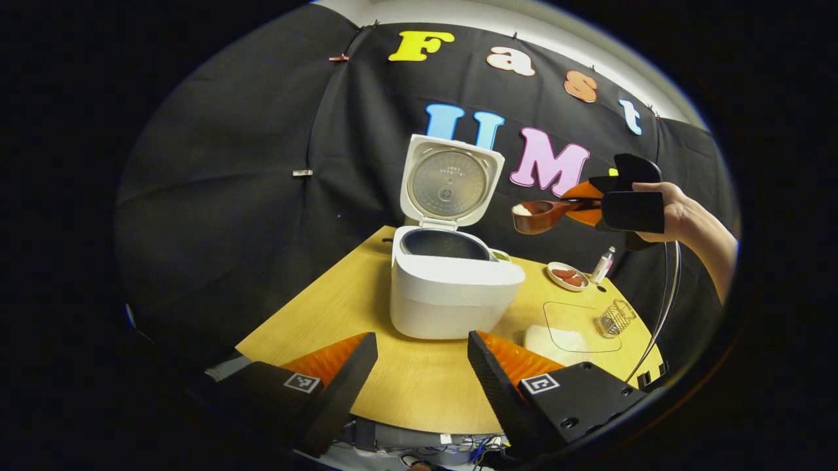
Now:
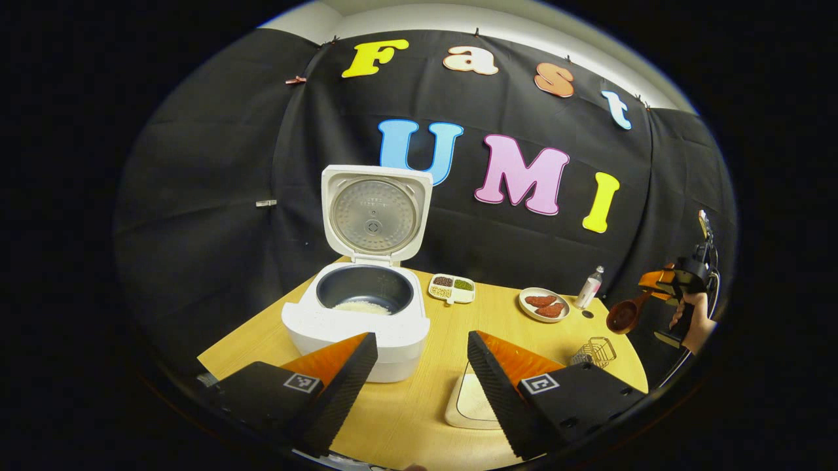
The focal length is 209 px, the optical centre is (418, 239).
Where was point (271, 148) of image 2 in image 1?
[311, 120]
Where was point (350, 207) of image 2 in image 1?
[429, 173]
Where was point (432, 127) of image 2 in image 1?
[477, 115]
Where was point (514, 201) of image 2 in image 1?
[543, 186]
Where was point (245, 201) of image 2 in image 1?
[281, 170]
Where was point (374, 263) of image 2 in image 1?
[441, 227]
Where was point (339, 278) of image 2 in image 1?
[419, 238]
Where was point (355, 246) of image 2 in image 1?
[425, 211]
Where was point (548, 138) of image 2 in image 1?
[573, 135]
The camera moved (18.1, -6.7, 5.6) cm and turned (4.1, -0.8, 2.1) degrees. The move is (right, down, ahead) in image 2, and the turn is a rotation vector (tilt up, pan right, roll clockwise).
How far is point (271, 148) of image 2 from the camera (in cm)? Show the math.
Match in image 1: (311, 120)
Lens distortion: too large to triangulate
Depth ~ 69.4 cm
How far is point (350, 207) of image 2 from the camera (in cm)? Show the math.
Match in image 1: (429, 173)
Lens distortion: too large to triangulate
Depth ~ 44.7 cm
